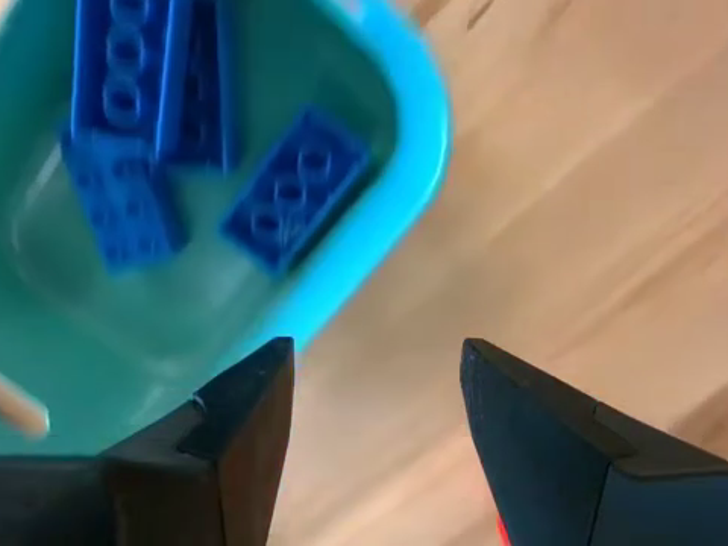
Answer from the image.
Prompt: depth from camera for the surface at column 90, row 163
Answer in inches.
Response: 7.7in

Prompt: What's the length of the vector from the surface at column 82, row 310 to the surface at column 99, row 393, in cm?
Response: 4.4cm

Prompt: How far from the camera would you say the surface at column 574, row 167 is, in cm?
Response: 21.8cm

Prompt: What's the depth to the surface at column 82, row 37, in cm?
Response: 15.9cm

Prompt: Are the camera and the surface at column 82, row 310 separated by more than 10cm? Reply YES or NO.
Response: YES

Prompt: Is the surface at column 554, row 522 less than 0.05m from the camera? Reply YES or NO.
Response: NO

